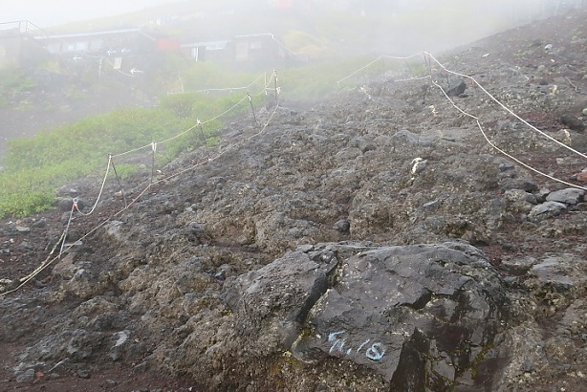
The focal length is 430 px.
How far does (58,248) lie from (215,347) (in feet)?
16.2

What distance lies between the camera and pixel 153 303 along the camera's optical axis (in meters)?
6.21

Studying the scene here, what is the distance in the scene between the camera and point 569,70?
40.4 feet

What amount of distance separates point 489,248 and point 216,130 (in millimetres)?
11368

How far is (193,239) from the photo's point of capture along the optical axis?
726 cm

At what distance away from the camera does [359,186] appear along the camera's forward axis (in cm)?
809

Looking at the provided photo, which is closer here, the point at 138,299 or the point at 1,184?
the point at 138,299

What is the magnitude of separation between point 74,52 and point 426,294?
144ft

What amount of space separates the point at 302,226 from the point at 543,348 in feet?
12.4

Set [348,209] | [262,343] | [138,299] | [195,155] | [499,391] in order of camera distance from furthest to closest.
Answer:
[195,155], [348,209], [138,299], [262,343], [499,391]

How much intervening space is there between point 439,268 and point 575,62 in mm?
11799

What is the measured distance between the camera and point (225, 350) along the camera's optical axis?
4.88 meters

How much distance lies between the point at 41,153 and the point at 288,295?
49.9 feet

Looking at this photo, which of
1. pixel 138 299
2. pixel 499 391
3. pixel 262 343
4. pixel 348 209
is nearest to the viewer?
pixel 499 391

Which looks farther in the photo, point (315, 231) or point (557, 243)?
point (315, 231)

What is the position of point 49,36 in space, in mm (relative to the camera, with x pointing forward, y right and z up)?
(42787, -23456, 15255)

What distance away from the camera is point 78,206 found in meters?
10.4

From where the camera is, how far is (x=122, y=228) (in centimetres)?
804

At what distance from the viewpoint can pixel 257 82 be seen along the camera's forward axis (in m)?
26.6

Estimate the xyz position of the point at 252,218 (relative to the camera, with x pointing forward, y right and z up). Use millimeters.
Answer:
(7469, -695, -390)

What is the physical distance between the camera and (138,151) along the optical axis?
1583cm

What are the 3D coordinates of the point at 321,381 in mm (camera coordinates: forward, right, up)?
(4231, 281, -1834)
